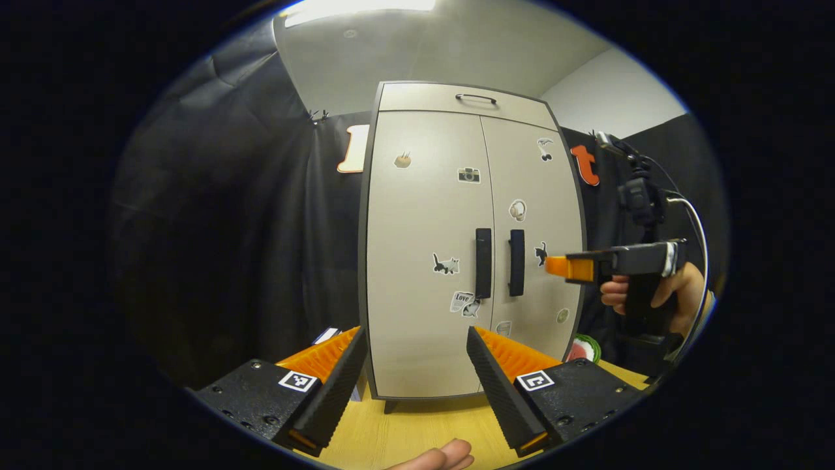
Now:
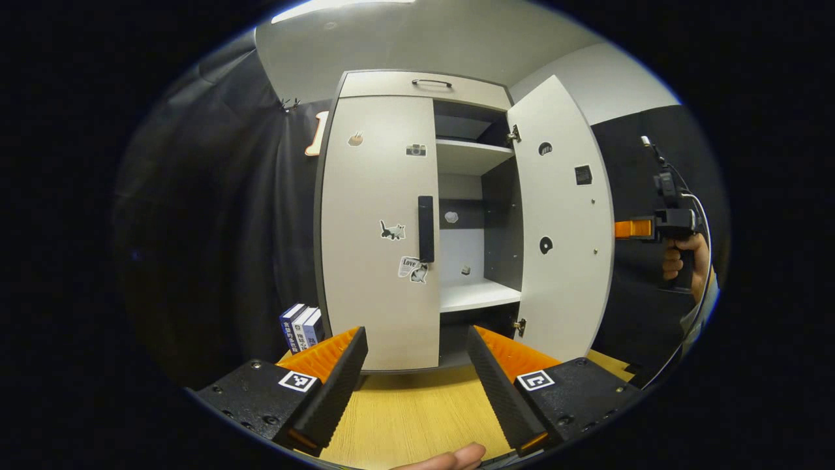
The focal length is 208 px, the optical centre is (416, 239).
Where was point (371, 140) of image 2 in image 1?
[419, 162]
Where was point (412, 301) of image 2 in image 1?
[461, 335]
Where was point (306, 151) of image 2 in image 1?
[339, 168]
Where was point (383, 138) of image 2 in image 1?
[433, 159]
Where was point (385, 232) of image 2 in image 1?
[438, 266]
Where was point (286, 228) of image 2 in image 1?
[317, 247]
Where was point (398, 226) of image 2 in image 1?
[452, 259]
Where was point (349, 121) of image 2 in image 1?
[393, 139]
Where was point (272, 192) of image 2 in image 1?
[302, 209]
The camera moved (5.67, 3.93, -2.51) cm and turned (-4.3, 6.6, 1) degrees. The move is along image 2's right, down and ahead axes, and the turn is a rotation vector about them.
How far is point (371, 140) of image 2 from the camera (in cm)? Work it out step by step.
Match in image 1: (419, 162)
Lens distortion: too large to triangulate
Estimated depth ≈ 39.1 cm
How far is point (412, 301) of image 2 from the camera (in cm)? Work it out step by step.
Match in image 1: (461, 335)
Lens distortion: too large to triangulate
Estimated depth ≈ 41.3 cm
